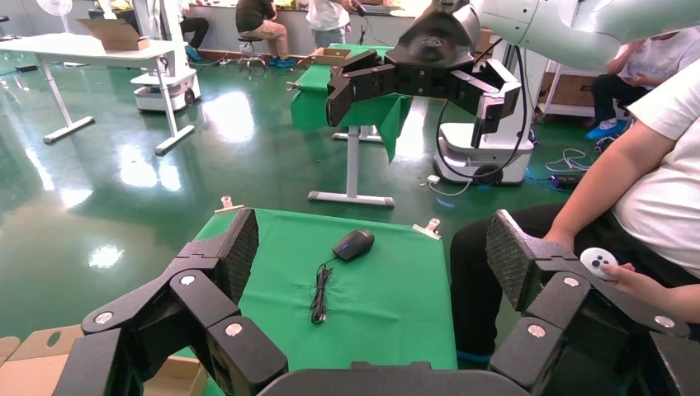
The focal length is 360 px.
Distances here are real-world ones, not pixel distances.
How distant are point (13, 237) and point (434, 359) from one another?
93.58 inches

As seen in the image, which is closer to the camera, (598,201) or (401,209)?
(598,201)

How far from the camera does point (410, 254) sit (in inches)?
32.57

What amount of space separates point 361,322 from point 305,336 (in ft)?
0.347

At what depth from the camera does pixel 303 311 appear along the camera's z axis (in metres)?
0.684

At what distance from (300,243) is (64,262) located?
1.637m

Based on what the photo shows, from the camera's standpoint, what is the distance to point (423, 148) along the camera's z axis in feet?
9.451

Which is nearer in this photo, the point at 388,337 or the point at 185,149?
the point at 388,337

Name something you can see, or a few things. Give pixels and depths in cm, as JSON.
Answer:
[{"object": "black mouse", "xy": [354, 244], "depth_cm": 80.9}, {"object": "seated person", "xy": [636, 214], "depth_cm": 71.1}]

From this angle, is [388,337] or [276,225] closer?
[388,337]

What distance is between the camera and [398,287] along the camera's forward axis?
0.743 metres

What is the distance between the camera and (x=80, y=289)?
1.647 meters

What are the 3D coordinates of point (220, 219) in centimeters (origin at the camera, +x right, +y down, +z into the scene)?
(-33.2, 4.3, 91.6)

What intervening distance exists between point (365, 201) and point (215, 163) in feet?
4.005

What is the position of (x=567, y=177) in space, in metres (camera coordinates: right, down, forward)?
(1.456, -0.166, 2.399)

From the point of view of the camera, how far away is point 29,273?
1722 mm

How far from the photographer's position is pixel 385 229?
898 mm

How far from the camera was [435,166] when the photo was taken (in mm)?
2605
